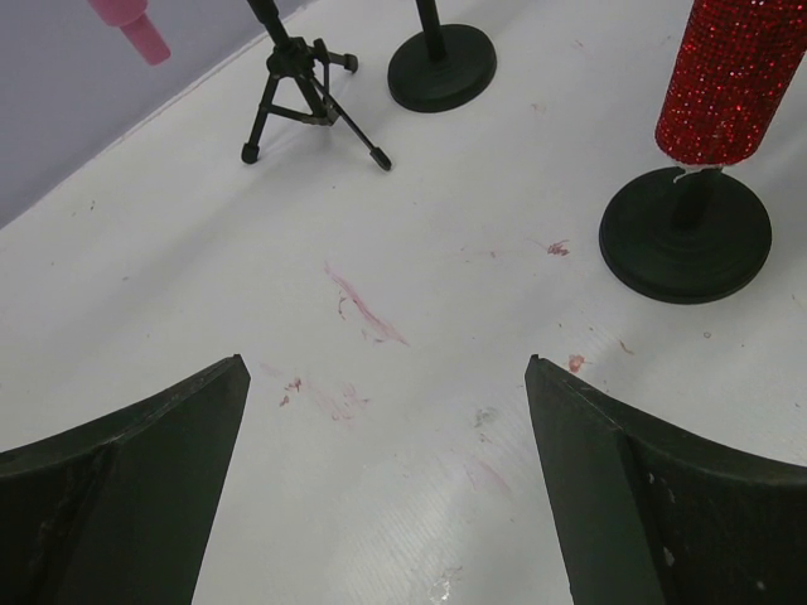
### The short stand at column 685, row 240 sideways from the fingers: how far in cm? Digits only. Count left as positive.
-20.1

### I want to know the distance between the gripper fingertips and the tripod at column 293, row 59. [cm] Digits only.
36.7

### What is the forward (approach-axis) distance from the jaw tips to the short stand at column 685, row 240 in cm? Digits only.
17.5

